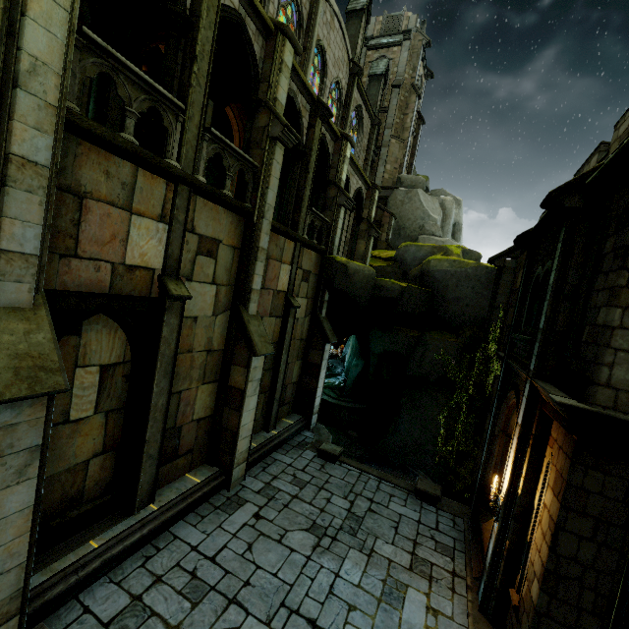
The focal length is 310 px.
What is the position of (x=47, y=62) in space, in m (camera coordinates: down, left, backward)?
(-3.59, 3.79, -4.47)

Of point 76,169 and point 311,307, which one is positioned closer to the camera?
point 76,169

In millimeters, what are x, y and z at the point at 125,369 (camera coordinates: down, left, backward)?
(1218, 4225, -7023)

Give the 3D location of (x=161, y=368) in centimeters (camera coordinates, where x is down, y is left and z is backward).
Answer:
(128, 366, -754)

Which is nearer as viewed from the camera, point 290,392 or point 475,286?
point 290,392

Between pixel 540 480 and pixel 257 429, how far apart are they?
952 centimetres

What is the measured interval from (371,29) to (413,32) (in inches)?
183

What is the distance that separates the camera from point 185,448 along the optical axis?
924 centimetres

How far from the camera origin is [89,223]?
5.82 metres

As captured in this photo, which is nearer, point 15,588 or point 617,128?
point 15,588

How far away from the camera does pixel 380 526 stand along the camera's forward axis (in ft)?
31.4

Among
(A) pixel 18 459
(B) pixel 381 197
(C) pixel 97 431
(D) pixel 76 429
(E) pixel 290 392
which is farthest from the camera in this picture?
(B) pixel 381 197

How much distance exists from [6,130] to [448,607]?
12182 mm

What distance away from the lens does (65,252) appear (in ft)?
18.2

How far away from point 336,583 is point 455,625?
2666mm

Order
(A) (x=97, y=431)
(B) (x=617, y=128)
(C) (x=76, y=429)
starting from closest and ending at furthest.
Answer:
1. (C) (x=76, y=429)
2. (A) (x=97, y=431)
3. (B) (x=617, y=128)

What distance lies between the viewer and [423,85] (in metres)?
32.8

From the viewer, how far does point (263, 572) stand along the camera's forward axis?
7320 mm

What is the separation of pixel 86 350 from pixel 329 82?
20.4m

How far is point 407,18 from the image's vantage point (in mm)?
29688

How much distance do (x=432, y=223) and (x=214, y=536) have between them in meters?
26.0

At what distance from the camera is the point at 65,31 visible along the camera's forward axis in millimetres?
4586

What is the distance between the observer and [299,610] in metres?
6.59
